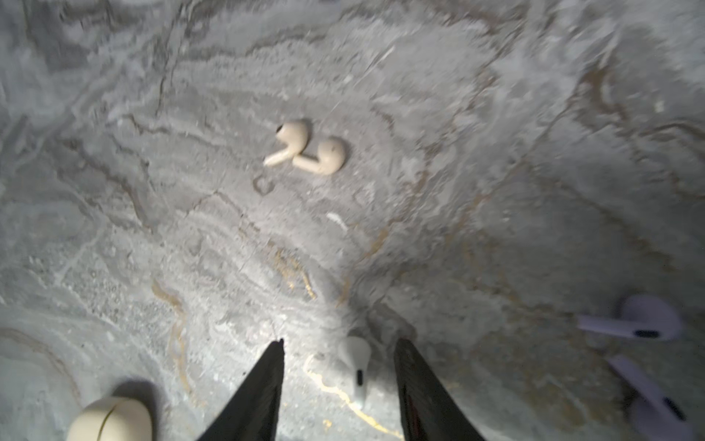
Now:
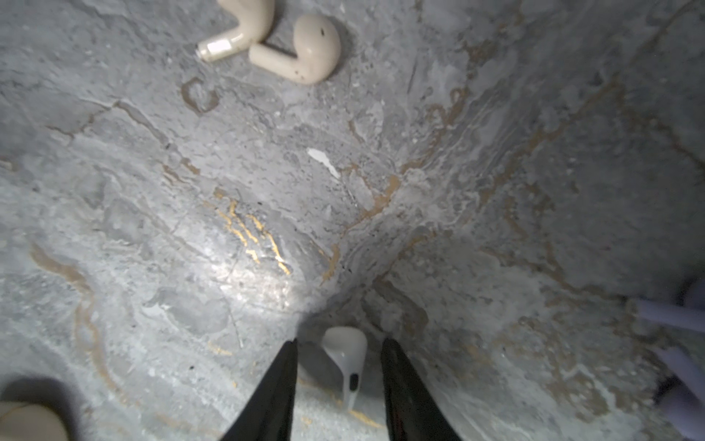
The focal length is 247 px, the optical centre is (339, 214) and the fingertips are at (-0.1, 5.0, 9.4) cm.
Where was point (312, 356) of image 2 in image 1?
[332, 366]
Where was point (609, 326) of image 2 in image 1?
[565, 339]
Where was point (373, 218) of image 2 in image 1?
[371, 257]
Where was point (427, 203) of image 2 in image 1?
[408, 245]
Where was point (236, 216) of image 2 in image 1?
[281, 258]
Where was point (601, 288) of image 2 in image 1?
[550, 306]
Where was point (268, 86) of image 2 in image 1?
[303, 177]
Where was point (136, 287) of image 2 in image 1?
[213, 309]
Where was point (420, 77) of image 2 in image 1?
[396, 166]
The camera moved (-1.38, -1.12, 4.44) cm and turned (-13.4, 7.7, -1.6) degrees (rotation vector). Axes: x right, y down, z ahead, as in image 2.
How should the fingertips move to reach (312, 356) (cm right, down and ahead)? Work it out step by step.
In image 1: (332, 366)
Lens distortion: small
With the camera's turn undone = (332, 366) rotated by (13.4, -7.7, 1.6) degrees = (298, 296)
Disparity in y = 296 - 356 = -60 px
Pixels from centre = 296 - 214 = 82 px
Depth = (focal length * move down - pixels from centre * move ahead) / disparity = (247 * (-1.12) - 82 * 4.44) / (-60) = (-276.64 - 364.08) / (-60) = -640.72 / (-60) = 10.7 cm
Right of the camera: about -1.2 cm
Down from the camera: about 5.8 cm
Offset = (right, down, depth) - fingertips = (-1.2, 5.8, 10.7) - (-0.1, 5.0, 9.4) = (-1.1, 0.8, 1.3) cm
Between the fingers? maybe
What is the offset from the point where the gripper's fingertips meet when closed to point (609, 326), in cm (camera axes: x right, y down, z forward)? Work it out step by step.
In image 1: (565, 339)
Lens distortion: small
With the camera's turn undone = (565, 339) rotated by (13.4, -7.7, 1.6) degrees = (494, 269)
Disparity in x = 494 - 609 = -115 px
Pixels from centre = 494 - 339 = 155 px
Depth = (focal length * move right - pixels from centre * move ahead) / disparity = (247 * (-1.38) - 155 * 4.44) / (-115) = (-340.86 - 688.2) / (-115) = -1029.06 / (-115) = 8.9 cm
Right of the camera: about 9.8 cm
Down from the camera: about 3.8 cm
Offset = (right, down, depth) - fingertips = (9.8, 3.8, 8.9) - (-0.1, 5.0, 9.4) = (9.9, -1.2, -0.5) cm
Between the fingers? no
